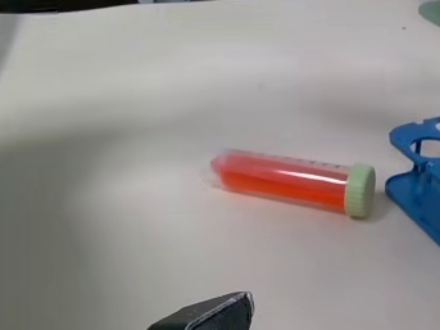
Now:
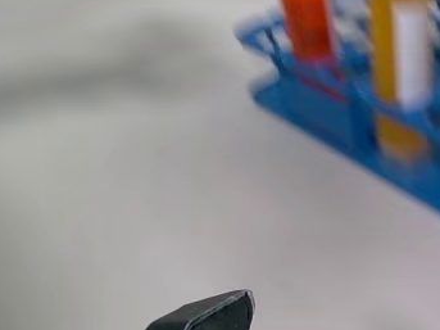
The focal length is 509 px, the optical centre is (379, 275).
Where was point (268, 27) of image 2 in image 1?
[419, 139]
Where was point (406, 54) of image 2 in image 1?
out of view
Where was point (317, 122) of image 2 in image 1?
out of view
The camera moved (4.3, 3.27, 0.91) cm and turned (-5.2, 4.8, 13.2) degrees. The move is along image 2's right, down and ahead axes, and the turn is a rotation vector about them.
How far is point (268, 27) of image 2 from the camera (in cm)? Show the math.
Same point in image 1: (419, 139)
Lens distortion: small
With the camera's turn undone = (419, 139) rotated by (5.2, -4.8, -13.2) degrees = (339, 88)
Parallax in x = 339 - 268 = 71 px
Pixels from centre = 339 - 379 = -40 px
Depth = (focal length · move right - pixels from centre · move ahead) / parallax = (509 · 4.3 - (-40) · 0.91) / 71 = (2188.7 - (-36.4)) / 71 = 2225.1 / 71 = 31.3 cm
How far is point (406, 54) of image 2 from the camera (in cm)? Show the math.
Same point in image 1: out of view, so can't triangulate
Estimated depth ≈ 22.6 cm
